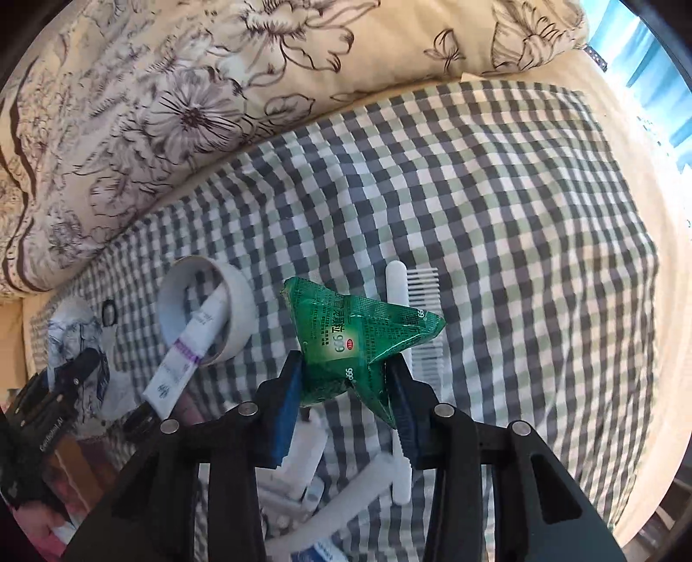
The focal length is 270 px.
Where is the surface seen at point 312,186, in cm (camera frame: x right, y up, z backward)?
(-2.3, 7.2, -17.4)

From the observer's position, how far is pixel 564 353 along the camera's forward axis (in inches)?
5.61

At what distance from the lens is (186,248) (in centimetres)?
20.7

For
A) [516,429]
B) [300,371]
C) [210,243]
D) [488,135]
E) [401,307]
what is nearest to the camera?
[516,429]

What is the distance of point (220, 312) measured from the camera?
0.18 m

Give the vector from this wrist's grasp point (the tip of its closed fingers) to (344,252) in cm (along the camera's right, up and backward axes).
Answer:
(-0.2, 6.2, -4.3)

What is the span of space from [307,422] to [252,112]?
22.8 centimetres

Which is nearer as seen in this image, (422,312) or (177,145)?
(422,312)

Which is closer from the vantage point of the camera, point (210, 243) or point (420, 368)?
point (420, 368)

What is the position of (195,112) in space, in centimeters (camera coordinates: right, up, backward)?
(-11.4, 13.6, -14.4)

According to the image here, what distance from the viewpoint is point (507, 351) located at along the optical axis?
153 mm

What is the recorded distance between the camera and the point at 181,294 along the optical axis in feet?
0.67

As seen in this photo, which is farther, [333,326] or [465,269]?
[465,269]

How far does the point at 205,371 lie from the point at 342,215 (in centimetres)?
16.5

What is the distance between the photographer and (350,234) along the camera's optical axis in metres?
0.17

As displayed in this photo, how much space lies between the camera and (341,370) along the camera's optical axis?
4.16 inches

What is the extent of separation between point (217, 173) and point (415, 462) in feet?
0.77

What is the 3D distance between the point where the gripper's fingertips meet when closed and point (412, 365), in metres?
0.06

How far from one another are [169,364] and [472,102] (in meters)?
0.30

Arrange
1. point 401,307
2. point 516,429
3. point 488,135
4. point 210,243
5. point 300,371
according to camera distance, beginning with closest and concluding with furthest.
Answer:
point 516,429 < point 300,371 < point 401,307 < point 488,135 < point 210,243

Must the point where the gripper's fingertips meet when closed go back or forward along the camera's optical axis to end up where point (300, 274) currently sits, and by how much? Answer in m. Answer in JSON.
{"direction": "forward", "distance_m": 0.052}

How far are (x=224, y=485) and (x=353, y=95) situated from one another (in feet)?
0.70

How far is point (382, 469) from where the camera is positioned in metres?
0.16

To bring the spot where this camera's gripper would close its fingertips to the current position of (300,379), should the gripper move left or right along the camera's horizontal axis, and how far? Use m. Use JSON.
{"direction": "left", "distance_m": 0.020}

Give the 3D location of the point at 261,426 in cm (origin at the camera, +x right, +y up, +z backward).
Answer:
(-2.5, -4.1, -7.1)

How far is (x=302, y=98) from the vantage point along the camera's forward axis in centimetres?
15.1

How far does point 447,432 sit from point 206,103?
9.32 inches
